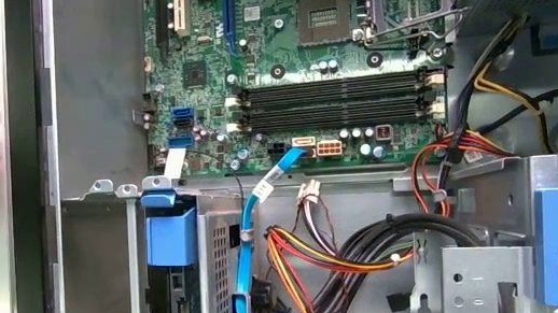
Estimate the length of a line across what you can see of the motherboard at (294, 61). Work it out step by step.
Physical span ≈ 24.8 cm
Edges: (144, 61), (447, 61)
Span in the image = 447 − 144 = 303 px
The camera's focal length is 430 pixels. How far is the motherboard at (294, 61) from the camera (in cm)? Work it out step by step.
Depth = focal length × physical span ÷ span in the image = 430 × 24.8 ÷ 303 = 35.2 cm
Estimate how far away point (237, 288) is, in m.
0.291
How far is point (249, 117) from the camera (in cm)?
35.1
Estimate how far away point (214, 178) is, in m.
0.372
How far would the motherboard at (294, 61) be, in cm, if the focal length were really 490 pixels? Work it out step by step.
Depth = focal length × physical span ÷ span in the image = 490 × 24.8 ÷ 303 = 40.1 cm
